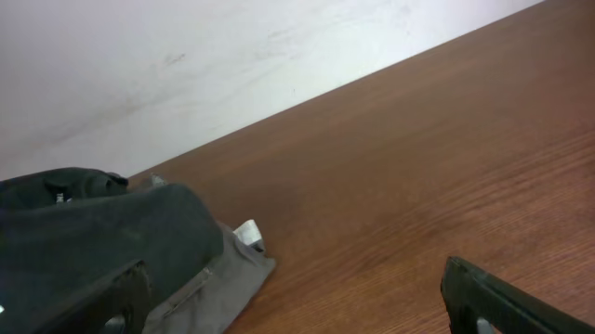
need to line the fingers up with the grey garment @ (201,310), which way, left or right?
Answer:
left
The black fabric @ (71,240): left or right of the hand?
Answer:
Hmm, left.
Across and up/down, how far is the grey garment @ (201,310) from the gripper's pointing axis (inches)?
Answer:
It's 3.3 inches left and 6.0 inches down.
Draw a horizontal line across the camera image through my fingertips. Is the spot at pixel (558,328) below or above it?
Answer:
The spot at pixel (558,328) appears below the fingertips in the camera image.
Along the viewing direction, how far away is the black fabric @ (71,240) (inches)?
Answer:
It's roughly 8.7 inches from the lens.
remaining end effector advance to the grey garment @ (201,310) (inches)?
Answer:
4.2 inches forward.
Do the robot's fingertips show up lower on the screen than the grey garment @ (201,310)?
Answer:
No.
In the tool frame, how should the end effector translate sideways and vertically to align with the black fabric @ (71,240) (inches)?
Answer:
It's 6.6 inches left and 2.9 inches down.
